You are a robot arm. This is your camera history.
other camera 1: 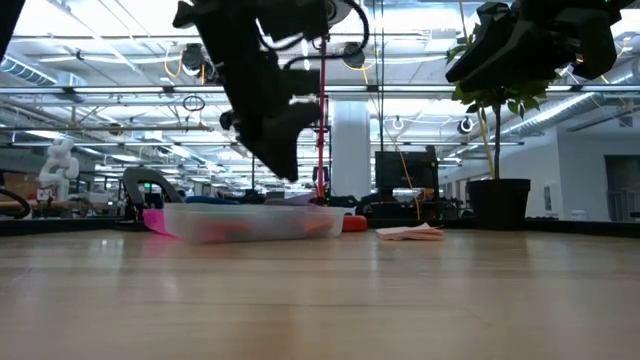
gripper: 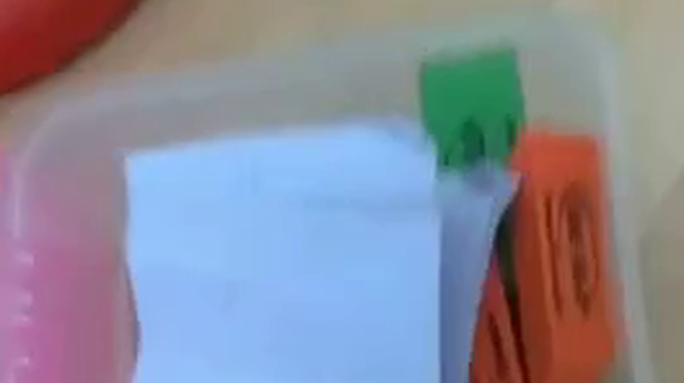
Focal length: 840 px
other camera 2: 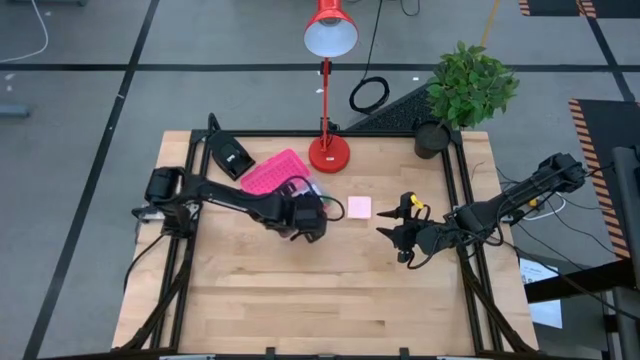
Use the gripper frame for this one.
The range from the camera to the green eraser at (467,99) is 16.4 cm.
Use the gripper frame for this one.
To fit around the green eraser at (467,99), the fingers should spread 2.1 cm.
